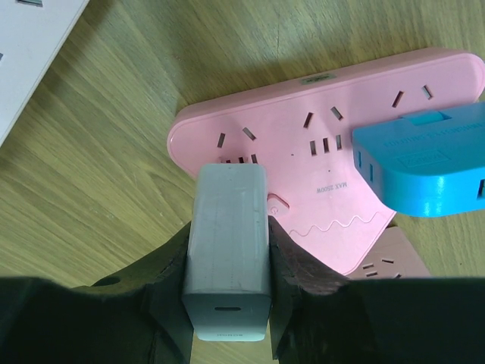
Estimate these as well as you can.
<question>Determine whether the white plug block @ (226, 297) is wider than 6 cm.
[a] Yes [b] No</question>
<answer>b</answer>
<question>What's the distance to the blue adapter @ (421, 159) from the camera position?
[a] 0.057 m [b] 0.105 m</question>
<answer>b</answer>
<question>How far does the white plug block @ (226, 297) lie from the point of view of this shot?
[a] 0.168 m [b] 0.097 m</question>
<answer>b</answer>
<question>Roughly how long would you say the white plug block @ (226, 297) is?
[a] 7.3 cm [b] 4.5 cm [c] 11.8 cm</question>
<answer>a</answer>
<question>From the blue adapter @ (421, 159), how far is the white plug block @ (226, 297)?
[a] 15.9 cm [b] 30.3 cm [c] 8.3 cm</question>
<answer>c</answer>
